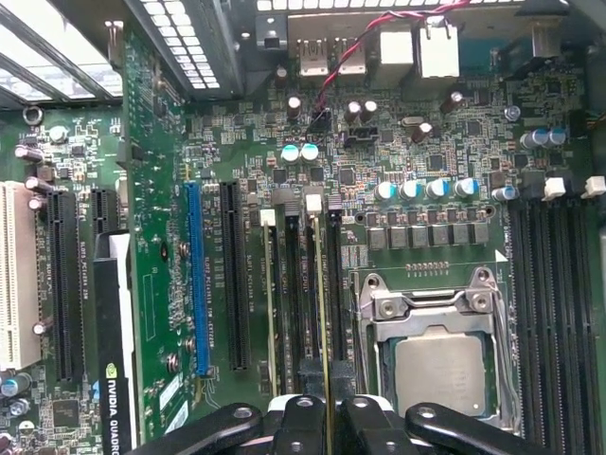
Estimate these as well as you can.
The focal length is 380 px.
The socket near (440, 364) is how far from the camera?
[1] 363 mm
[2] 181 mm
2

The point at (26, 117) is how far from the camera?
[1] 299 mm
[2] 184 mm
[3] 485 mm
2

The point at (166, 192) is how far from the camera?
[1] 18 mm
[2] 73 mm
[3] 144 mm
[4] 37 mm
3

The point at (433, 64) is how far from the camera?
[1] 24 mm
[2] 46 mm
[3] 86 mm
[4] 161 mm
4

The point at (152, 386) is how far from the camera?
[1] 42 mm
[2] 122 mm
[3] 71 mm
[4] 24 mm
2

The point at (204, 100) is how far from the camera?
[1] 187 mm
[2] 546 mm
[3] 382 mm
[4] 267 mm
1

